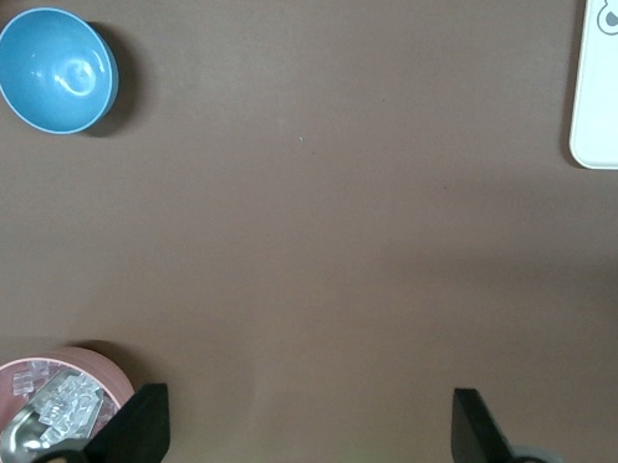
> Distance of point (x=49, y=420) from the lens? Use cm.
approximately 64.7 centimetres
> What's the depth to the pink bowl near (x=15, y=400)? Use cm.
approximately 66.4 centimetres
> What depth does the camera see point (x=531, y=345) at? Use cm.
approximately 62.6 centimetres
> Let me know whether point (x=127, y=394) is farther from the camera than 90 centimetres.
no
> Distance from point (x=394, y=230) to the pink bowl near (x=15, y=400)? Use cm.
approximately 55.1 centimetres
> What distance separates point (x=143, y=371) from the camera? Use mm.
approximately 689 millimetres
